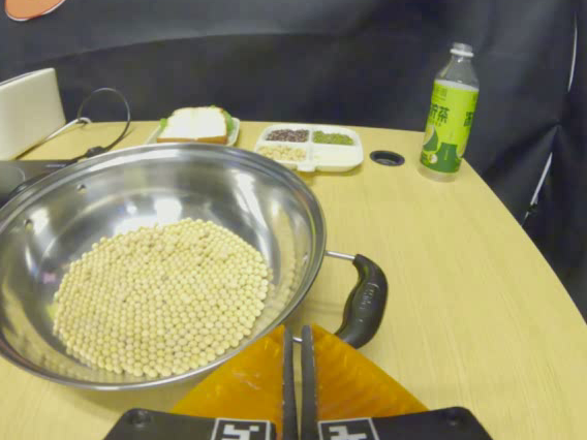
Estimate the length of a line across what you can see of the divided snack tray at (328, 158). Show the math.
Physical size ≈ 16.3 cm
Edge pixels: (255, 146), (363, 150)
Size in the image = √((363 − 255)² + (150 − 146)²) = 108 px
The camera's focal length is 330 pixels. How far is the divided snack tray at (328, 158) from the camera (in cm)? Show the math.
Depth = focal length × physical size ÷ size in the image = 330 × 16.3 ÷ 108 = 49.8 cm
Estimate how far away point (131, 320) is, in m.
0.206
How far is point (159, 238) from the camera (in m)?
0.286
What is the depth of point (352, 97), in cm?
72.0
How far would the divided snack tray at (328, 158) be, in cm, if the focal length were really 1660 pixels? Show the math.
Depth = focal length × physical size ÷ size in the image = 1660 × 16.3 ÷ 108 = 250.5 cm
